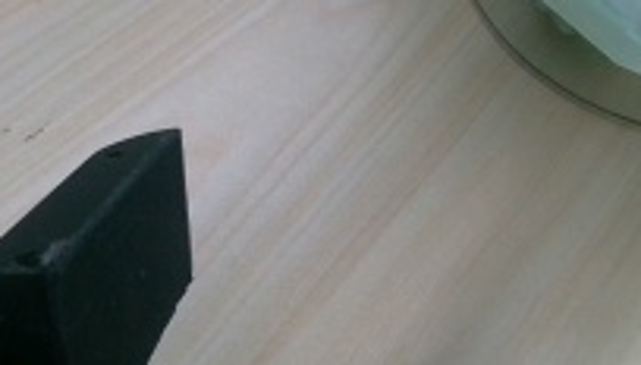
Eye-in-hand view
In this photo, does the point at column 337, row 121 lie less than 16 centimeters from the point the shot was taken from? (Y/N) N.
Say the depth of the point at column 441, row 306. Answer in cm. 17.7
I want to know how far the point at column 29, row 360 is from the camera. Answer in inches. 2.8
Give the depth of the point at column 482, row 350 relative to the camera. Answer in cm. 17.2
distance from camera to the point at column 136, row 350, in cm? 8.6
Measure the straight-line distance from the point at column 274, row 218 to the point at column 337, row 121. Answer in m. 0.036
